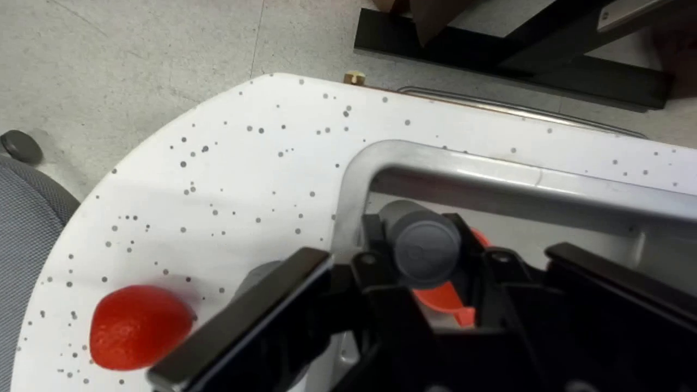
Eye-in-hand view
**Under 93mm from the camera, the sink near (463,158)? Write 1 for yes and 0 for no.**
0

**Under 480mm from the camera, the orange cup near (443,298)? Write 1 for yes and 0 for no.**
1

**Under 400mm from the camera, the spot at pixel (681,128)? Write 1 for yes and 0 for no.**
0

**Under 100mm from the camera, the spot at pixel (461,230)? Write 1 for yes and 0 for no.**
0

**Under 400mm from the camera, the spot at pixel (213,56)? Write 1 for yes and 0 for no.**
0

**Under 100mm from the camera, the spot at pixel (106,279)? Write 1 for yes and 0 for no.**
0

